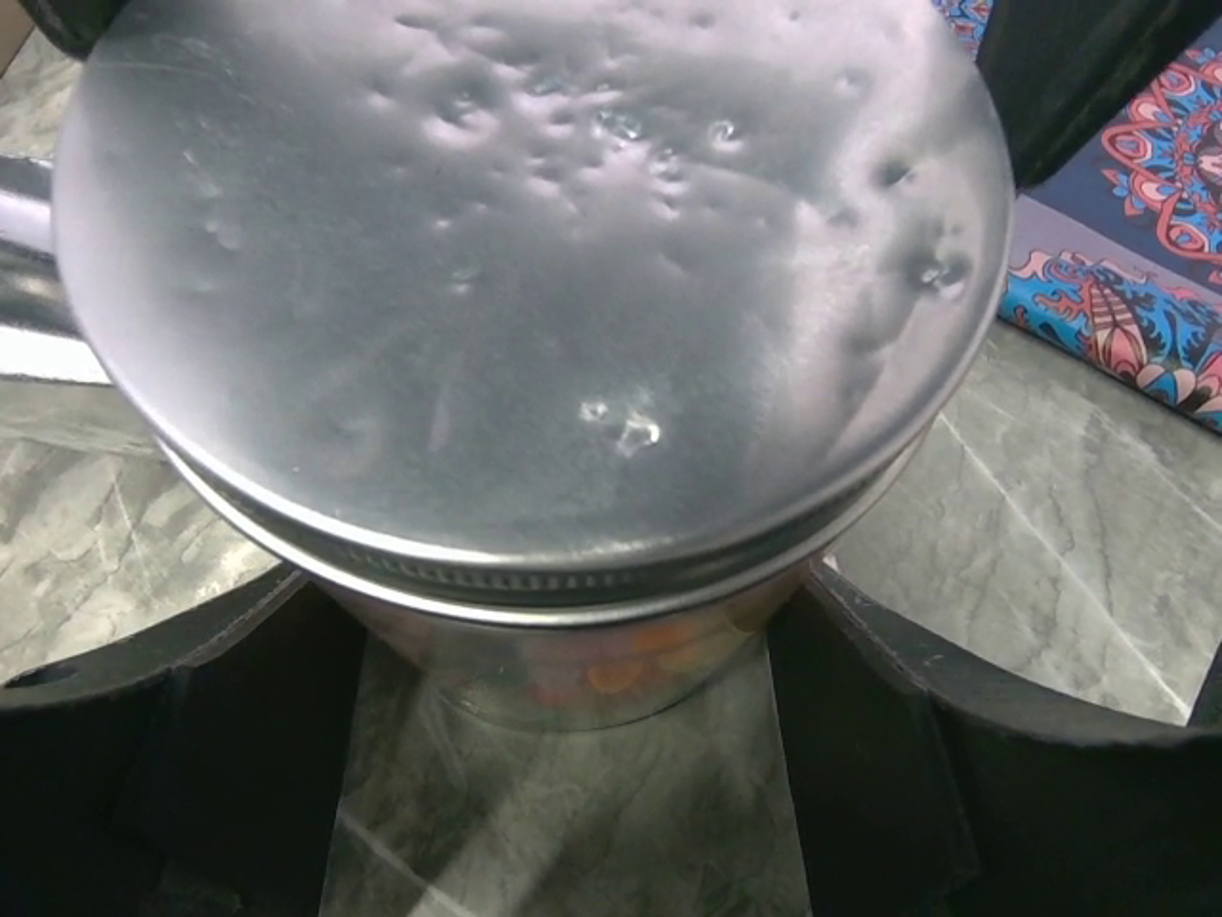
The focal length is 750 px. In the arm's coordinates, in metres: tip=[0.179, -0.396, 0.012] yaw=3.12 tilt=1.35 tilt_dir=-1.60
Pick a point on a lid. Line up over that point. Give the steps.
Lid: at (506, 287)
Where the gripper would land: (578, 552)
Error right in the picture ≈ -0.006 m
Error up in the picture ≈ -0.012 m (measured in the arm's xy plane; from this camera angle, the point appears above the landing spot)
Picture right, in the arm's axes = (cos(yaw), sin(yaw)) = (cos(3.12), sin(3.12)) = (-1.000, 0.022)
Picture up, in the arm's axes = (-sin(yaw), cos(yaw)) = (-0.022, -1.000)
Move = error right × picture right + error up × picture up = -0.006 × (-1.000, 0.022) + (-0.012) × (-0.022, -1.000) = (0.006, 0.012) m
Target = tip + move = (0.179, -0.396) + (0.006, 0.012) = (0.185, -0.384) m
Distance to move = √(0.006² + 0.012²) = 0.013 m
Lined up before moving (within 0.02 m)? 0.013 < 0.02, so yes
